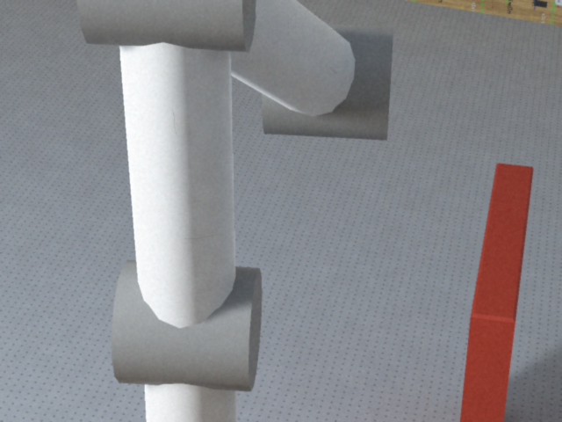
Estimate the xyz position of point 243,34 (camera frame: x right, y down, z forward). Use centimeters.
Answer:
(-1.9, -9.2, 70.0)

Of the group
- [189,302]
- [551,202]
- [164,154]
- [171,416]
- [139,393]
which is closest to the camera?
[164,154]

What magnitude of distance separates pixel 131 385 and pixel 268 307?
0.355m

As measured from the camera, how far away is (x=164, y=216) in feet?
2.571

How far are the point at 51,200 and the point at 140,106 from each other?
230.7 centimetres

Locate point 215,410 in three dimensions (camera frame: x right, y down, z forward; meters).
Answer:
(-0.043, 0.130, 0.875)

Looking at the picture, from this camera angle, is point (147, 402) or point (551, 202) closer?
point (147, 402)

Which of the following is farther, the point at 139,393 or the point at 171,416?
the point at 139,393

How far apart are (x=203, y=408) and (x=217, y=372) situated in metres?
0.041

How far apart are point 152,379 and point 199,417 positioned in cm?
4.4

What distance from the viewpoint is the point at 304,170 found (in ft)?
10.312

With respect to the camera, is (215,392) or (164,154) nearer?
(164,154)

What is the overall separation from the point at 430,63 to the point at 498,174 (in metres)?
1.612

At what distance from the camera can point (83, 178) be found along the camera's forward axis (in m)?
3.101

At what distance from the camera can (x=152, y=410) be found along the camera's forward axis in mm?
884

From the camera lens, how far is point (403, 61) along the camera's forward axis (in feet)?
12.143

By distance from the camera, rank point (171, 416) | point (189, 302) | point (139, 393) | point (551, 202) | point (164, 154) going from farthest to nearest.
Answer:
point (551, 202) → point (139, 393) → point (171, 416) → point (189, 302) → point (164, 154)

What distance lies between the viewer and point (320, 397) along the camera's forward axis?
94.69 inches

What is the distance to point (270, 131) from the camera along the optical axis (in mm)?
936

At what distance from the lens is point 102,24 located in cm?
70.2

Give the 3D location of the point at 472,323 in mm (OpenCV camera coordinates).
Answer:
(255, 149, 1783)

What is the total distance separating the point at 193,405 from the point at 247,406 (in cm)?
153.0

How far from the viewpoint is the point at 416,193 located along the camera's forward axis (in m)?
3.055
